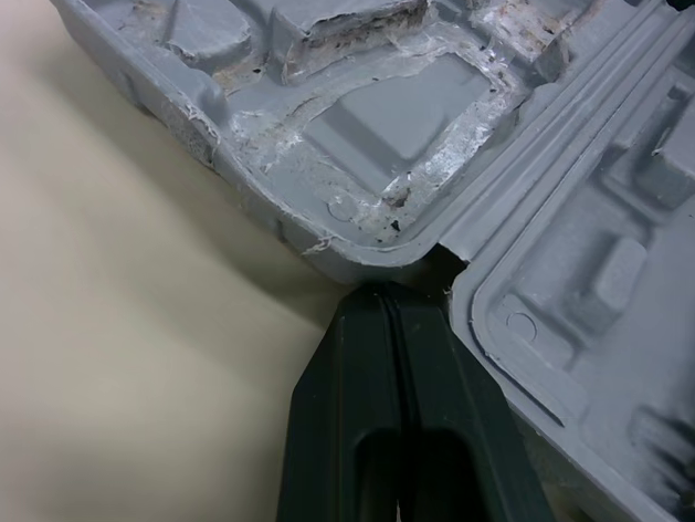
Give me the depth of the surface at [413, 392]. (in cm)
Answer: 6.1 cm
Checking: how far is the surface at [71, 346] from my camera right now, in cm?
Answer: 8.4 cm
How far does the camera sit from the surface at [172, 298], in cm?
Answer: 9.2 cm
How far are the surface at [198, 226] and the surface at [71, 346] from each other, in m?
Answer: 0.035 m
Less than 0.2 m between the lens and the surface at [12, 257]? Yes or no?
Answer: Yes
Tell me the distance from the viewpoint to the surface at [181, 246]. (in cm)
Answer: 9.7 cm
